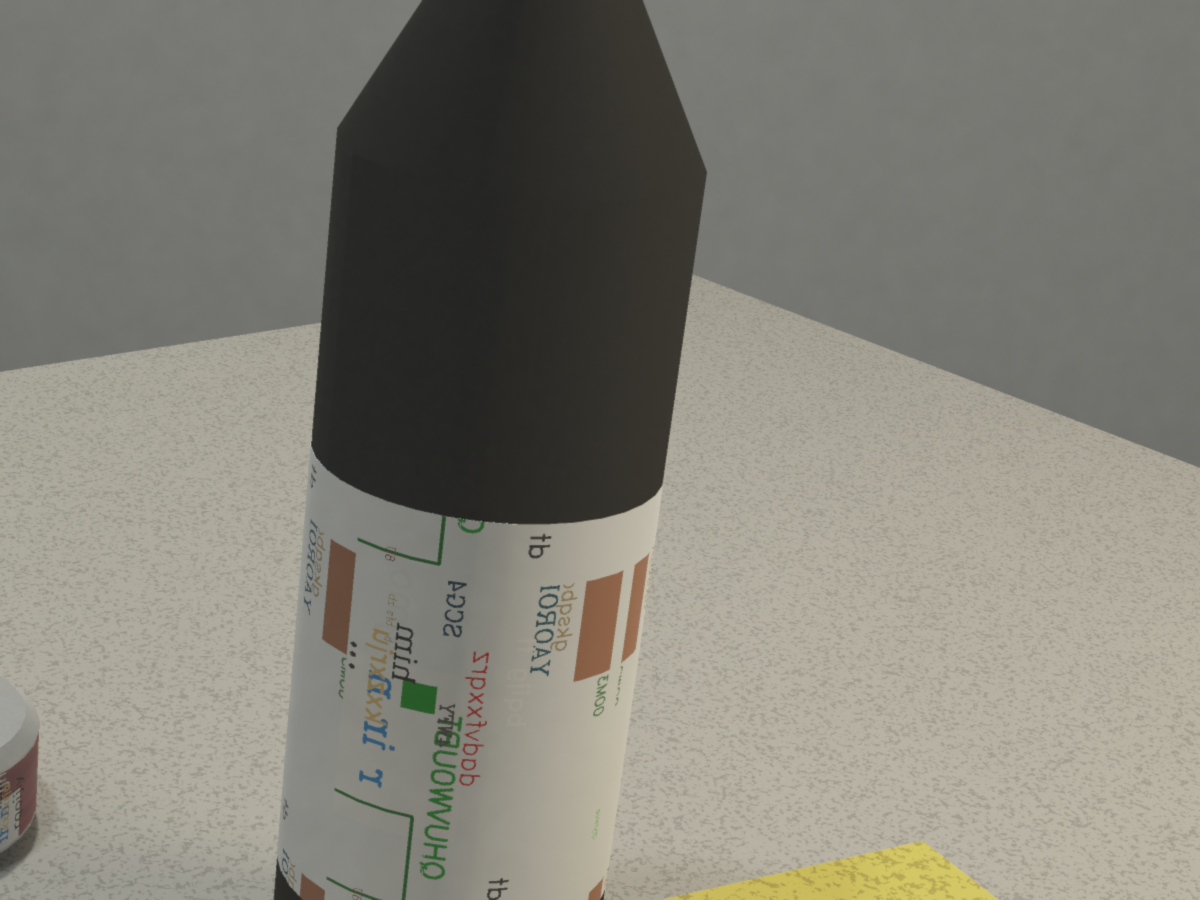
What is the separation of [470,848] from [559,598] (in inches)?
2.69

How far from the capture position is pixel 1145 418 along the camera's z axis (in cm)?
321.4

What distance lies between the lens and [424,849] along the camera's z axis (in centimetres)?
53.7

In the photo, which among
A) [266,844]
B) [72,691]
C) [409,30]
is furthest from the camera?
[72,691]

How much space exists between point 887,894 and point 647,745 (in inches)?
5.95

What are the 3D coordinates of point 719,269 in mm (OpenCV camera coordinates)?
(169, -255, 3113)

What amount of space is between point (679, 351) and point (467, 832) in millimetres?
127

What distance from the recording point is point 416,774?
531mm

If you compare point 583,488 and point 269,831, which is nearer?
point 583,488

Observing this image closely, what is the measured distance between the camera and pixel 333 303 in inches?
20.31

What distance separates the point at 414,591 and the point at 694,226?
0.352ft

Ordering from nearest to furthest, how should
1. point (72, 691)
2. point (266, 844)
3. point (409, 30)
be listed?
point (409, 30) < point (266, 844) < point (72, 691)

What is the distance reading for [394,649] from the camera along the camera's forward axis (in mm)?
522

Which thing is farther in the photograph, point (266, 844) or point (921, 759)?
point (921, 759)

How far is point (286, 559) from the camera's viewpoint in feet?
2.81

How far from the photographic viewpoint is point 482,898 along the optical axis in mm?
543

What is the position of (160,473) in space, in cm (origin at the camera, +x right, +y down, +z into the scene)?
(-18.4, 1.0, 92.2)

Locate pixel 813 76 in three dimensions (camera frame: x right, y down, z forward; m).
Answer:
(0.292, -0.511, 3.021)

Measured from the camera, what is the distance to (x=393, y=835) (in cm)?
53.8

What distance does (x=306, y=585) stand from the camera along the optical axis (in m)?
0.54

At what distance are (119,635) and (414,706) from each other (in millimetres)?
281

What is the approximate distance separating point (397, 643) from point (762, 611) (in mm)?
361

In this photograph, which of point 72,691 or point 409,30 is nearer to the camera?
point 409,30
